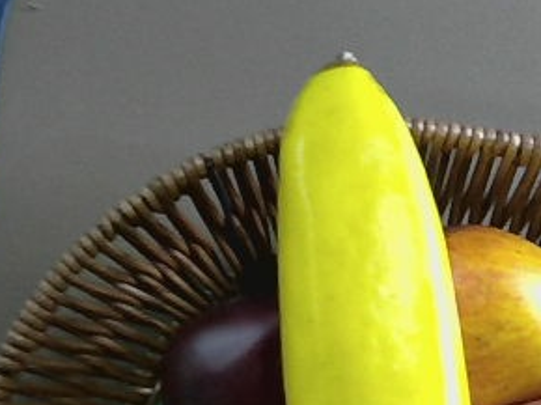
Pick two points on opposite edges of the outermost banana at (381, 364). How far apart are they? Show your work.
Physical size: about 3.9 cm
Opposite edges: (285, 377), (461, 354)
Size in the image = sqrt((461 - 285)^2 + (377 - 354)^2) = 177 px
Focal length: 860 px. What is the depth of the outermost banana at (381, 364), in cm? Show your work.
Depth = focal length * physical size / size in the image = 860 * 3.9 / 177 = 18.9 cm
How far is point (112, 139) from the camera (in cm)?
28.8
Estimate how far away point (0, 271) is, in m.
0.28
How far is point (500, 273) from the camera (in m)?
0.23
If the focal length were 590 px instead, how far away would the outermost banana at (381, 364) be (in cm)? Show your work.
Depth = focal length * physical size / size in the image = 590 * 3.9 / 177 = 13.0 cm
